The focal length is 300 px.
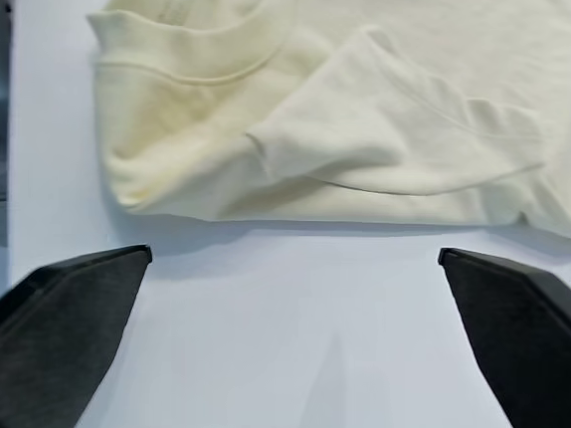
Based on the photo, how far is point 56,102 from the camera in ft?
0.379

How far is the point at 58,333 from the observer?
62mm

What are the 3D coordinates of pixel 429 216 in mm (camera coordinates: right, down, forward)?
(75, 1, 156)

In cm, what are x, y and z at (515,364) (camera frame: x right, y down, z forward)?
(4.9, 3.2, 6.1)

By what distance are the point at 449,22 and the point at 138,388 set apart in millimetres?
259

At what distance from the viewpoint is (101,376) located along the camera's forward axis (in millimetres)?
75

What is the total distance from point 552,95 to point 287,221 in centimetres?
23.4

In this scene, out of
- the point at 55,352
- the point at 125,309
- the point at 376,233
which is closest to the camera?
the point at 55,352

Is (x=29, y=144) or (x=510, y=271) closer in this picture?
(x=510, y=271)

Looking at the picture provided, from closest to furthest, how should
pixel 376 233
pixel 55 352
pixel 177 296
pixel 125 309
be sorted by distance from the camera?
pixel 55 352
pixel 125 309
pixel 177 296
pixel 376 233

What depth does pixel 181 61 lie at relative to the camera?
110mm

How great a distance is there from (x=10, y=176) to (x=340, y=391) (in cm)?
15.3

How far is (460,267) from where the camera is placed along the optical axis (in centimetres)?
8.4

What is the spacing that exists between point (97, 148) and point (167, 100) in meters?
0.035

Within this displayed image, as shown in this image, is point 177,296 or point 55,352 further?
point 177,296

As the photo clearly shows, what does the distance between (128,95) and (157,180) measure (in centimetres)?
2.9

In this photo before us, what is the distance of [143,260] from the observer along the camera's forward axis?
0.093m

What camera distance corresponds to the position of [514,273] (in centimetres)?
6.3

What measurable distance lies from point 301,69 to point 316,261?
9.0cm

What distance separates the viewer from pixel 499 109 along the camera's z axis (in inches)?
6.98

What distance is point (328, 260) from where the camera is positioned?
0.148m

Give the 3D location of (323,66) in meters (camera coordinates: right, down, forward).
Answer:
(0.016, -0.059, 0.126)

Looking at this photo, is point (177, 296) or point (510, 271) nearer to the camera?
point (510, 271)
